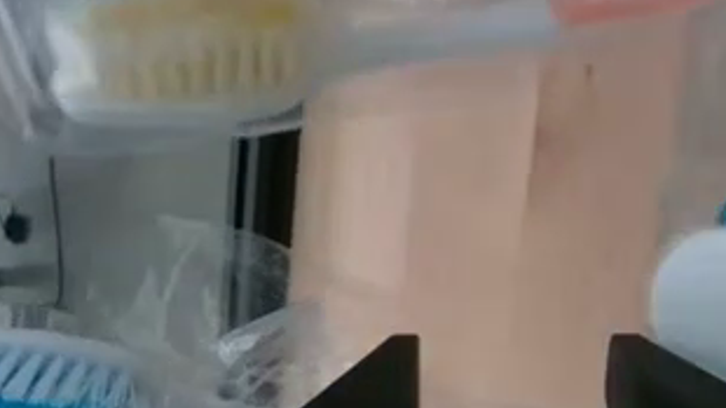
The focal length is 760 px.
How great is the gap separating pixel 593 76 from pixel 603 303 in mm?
67

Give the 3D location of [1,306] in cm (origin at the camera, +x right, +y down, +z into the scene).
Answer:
(-133.5, 38.2, 294.5)

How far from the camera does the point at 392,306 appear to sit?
0.929 feet

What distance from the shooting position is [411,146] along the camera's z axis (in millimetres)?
273

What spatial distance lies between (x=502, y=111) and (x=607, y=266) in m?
0.061

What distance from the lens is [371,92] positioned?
0.942 ft

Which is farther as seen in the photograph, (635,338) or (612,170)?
(612,170)

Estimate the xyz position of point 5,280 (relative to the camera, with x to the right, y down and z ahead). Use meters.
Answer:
(-1.323, 0.287, 2.961)

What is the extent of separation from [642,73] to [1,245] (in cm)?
311.4

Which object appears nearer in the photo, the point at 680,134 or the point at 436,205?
the point at 680,134

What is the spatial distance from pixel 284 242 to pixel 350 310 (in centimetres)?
4.4

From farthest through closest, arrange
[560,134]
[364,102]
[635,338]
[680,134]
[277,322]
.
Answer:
[277,322]
[364,102]
[560,134]
[680,134]
[635,338]

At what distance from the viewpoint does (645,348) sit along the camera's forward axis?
0.095 m

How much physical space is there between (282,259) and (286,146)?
1.86 inches

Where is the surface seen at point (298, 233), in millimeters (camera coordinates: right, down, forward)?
(-26, 12, 322)

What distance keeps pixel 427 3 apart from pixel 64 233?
2553mm

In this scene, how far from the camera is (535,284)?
23.6 cm

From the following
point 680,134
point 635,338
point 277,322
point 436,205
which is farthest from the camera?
point 277,322

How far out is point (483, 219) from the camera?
0.250 metres

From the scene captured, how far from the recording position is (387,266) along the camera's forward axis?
28.4cm

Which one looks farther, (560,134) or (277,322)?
(277,322)

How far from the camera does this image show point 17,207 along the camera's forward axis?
9.391 ft

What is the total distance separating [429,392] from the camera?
0.888 ft
